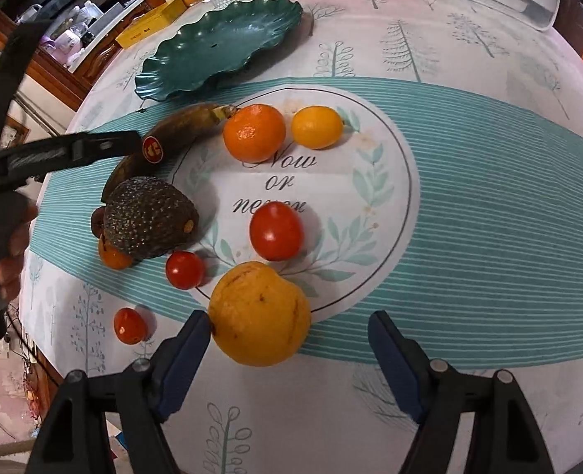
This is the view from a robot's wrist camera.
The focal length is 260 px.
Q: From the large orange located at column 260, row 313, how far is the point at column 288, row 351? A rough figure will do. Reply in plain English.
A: About 26 mm apart.
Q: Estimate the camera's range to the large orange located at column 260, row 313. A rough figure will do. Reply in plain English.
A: Maybe 111 mm.
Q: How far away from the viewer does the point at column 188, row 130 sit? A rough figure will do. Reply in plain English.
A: Its depth is about 186 mm.
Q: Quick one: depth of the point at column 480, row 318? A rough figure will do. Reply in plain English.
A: It's roughly 123 mm from the lens.
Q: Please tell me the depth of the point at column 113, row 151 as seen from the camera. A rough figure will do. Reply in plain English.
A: Approximately 133 mm.
